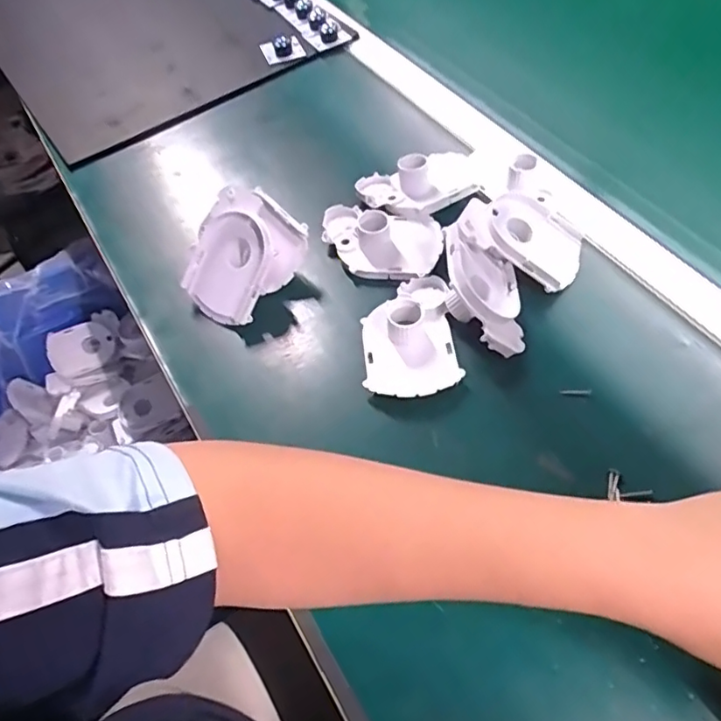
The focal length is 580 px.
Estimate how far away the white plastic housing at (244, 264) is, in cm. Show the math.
Opposite edges: (275, 201), (207, 317)
True span ≈ 10.9 cm
Apparent span = √((275 − 207)² + (317 − 201)²) = 134 px
Distance = focal length × true span ÷ apparent span = 580 × 10.9 ÷ 134 = 47.2 cm
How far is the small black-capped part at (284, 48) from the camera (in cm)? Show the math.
Opposite edges: (264, 57), (300, 43)
True span ≈ 4.5 cm
Apparent span = √((300 − 264)² + (57 − 43)²) = 39 px
Distance = focal length × true span ÷ apparent span = 580 × 4.5 ÷ 39 = 66.9 cm
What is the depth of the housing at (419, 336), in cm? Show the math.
Opposite edges: (413, 278), (413, 397)
True span ≈ 8.8 cm
Apparent span = 397 − 278 = 119 px
Distance = focal length × true span ÷ apparent span = 580 × 8.8 ÷ 119 = 42.9 cm
